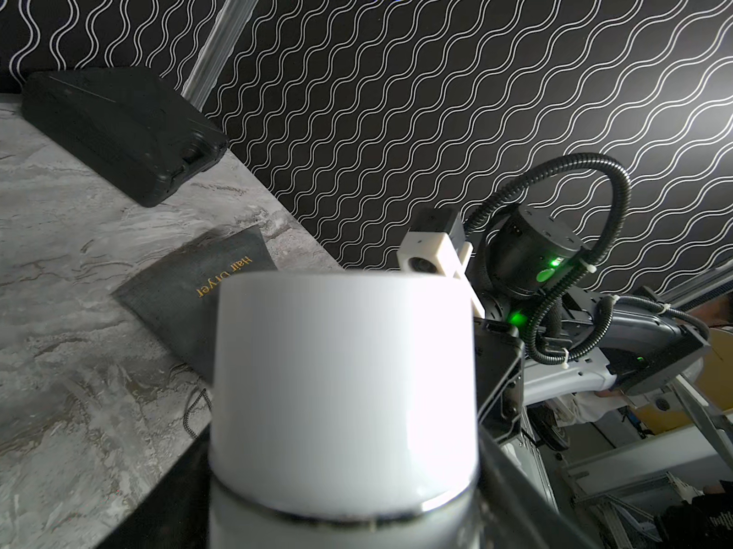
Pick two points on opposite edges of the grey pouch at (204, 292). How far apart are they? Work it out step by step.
Physical size ≈ 20.4 cm
Edge pixels: (159, 340), (261, 234)
Apparent size = √((261 - 159)² + (340 - 234)²) = 147 px
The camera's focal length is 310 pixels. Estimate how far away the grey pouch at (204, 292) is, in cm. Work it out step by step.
Depth = focal length · physical size / apparent size = 310 · 20.4 / 147 = 43.0 cm
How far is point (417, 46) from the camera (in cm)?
59.3
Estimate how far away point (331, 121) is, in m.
0.691
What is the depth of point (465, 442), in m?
0.072
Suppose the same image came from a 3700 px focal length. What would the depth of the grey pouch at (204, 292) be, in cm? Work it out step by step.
Depth = focal length · physical size / apparent size = 3700 · 20.4 / 147 = 513.5 cm
